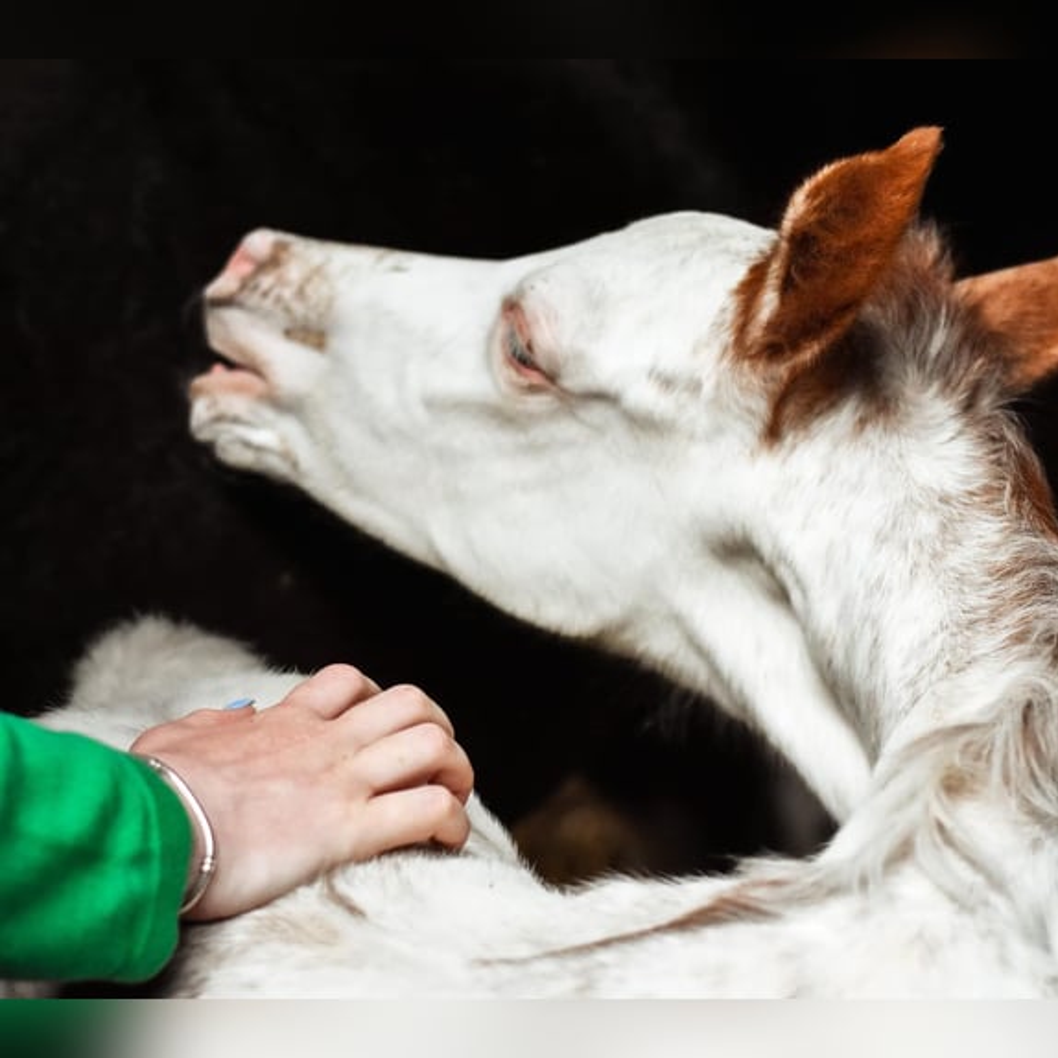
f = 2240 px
How long would the silver bracelet be if I held it up to a ruler?
A: 6.0 cm
B: 3.2 cm
A
Checking: how far is the silver bracelet from my camera right now?
A: 211.5 cm
B: 97.5 cm
B
